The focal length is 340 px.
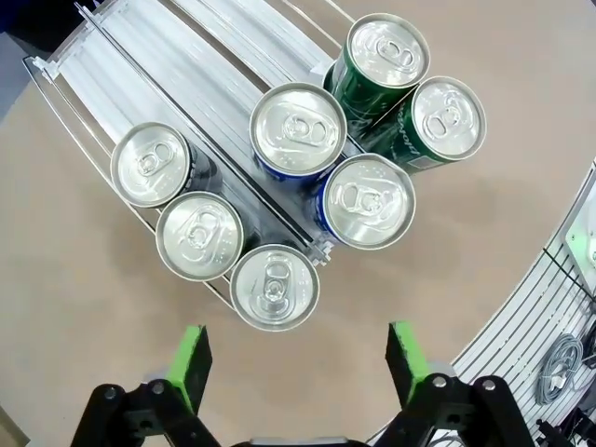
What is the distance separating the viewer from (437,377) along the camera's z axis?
9.8cm

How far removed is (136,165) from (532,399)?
760mm

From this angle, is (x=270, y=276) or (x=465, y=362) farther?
(x=465, y=362)

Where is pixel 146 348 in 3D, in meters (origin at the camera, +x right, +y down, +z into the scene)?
(-0.160, 0.129, 0.311)

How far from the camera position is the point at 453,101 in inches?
6.93

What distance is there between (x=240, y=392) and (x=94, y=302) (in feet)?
0.601

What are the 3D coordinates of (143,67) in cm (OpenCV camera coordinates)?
(-16.0, -16.3, 29.3)

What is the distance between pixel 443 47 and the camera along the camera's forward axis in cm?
31.5

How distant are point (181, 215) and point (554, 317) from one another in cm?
65.2

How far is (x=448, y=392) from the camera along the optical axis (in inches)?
3.49

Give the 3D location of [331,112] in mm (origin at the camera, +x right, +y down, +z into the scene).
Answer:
(17, -61, 172)

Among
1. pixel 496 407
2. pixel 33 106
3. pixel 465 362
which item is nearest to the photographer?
pixel 496 407

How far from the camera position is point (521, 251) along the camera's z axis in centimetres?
33.1

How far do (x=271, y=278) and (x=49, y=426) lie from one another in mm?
423

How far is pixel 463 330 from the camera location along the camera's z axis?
33.1 centimetres

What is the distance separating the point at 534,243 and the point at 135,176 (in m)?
0.411

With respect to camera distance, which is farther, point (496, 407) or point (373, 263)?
point (373, 263)

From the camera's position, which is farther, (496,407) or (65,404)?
(65,404)

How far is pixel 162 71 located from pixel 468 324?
0.424 meters

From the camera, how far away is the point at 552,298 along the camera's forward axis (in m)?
0.482

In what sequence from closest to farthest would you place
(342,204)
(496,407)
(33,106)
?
(496,407) → (342,204) → (33,106)

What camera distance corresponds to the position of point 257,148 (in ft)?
0.560

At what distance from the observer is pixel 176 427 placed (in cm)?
7.9
